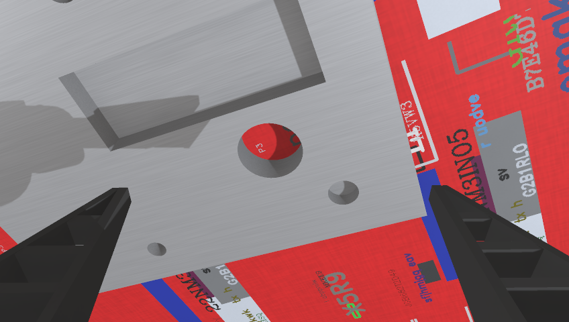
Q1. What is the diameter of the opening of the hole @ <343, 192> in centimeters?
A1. Around 1.4 cm.

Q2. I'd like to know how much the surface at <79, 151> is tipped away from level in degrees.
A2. Around 0 degrees.

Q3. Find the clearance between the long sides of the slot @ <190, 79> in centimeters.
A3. Around 3.6 cm.

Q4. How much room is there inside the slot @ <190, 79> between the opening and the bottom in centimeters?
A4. Around 1.1 cm.

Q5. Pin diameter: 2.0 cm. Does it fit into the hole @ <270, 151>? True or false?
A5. True.

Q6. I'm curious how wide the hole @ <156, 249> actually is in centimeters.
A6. Around 1.0 cm.

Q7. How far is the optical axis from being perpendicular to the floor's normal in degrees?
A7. Around 55 degrees.

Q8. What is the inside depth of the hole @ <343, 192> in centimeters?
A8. Around 0.7 cm.

